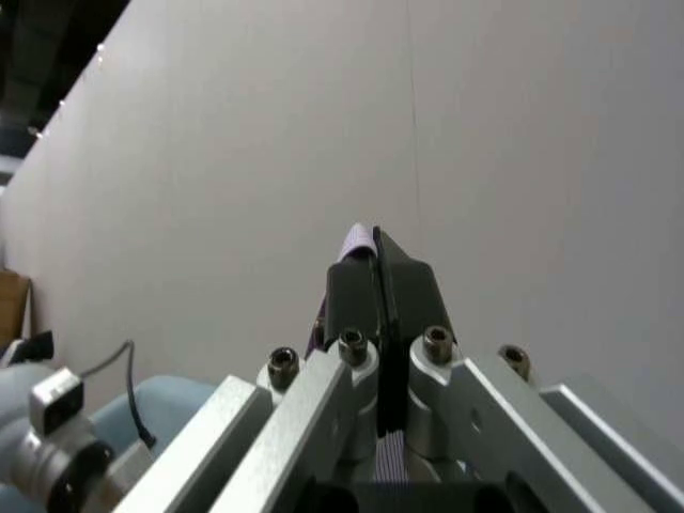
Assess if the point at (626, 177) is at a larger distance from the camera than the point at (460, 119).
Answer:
nope
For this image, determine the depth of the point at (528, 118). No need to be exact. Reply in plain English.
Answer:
The image puts the point at (528, 118) at a depth of 22 inches.
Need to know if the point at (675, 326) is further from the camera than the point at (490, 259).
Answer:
nope
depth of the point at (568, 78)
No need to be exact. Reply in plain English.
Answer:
The point at (568, 78) sits 21 inches from the camera.
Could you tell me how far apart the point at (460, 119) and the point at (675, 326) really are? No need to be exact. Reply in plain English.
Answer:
As the crow flies, the point at (460, 119) to the point at (675, 326) is 15 inches.
